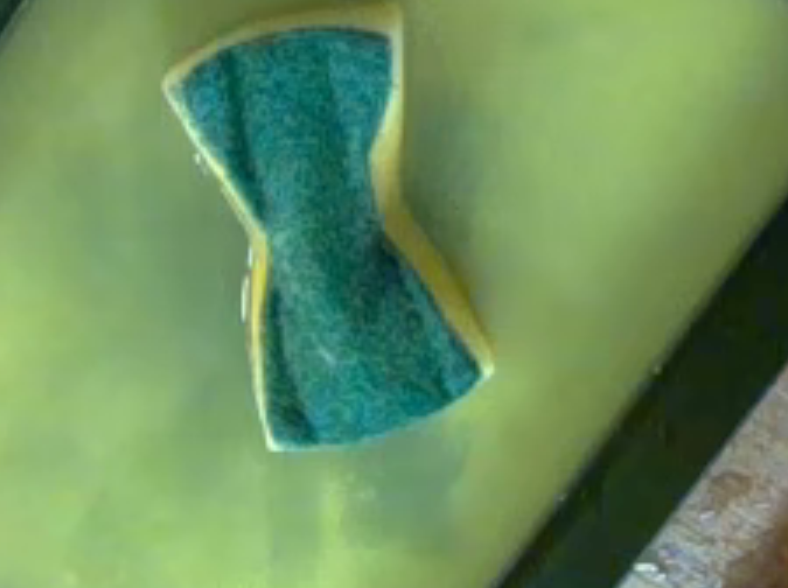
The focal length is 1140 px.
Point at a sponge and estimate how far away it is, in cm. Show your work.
Location: (365, 344)
Opposite edges: (275, 23), (382, 432)
Apparent span = sqrt((382 - 275)**2 + (432 - 23)**2) = 423 px
Physical span ~ 9.1 cm
Depth = focal length * physical span / apparent span = 1140 * 9.1 / 423 = 24.5 cm
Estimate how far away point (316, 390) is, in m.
0.25
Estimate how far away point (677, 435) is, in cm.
25.6
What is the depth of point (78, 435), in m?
0.28
